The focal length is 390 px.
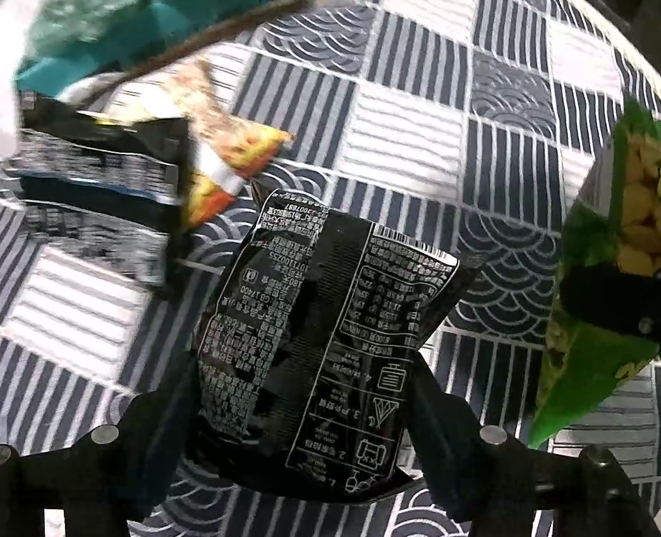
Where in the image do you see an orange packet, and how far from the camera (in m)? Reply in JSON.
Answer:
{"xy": [230, 153], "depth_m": 0.172}

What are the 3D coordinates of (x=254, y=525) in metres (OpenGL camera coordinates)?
(-0.033, -0.123, -0.153)

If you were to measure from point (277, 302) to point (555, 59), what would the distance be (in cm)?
32.2

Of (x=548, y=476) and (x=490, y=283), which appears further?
(x=490, y=283)

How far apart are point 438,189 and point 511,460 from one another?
0.591 feet

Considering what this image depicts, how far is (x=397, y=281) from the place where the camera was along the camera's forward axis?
11.9 centimetres

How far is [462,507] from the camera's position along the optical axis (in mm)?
67

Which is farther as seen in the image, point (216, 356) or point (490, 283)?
point (490, 283)

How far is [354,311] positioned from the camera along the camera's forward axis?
116 mm

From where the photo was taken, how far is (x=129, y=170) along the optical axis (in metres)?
0.152

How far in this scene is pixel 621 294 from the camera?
9.0cm

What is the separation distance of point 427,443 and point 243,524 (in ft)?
0.391

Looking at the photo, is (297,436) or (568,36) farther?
(568,36)

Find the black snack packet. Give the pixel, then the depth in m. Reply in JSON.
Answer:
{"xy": [318, 331], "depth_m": 0.114}

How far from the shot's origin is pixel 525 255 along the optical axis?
21.3 centimetres

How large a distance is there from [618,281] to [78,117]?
0.227 meters

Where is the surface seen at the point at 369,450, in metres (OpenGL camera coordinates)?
(0.012, -0.053, -0.104)

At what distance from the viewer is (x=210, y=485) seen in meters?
0.158

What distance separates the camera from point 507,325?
19.7 centimetres
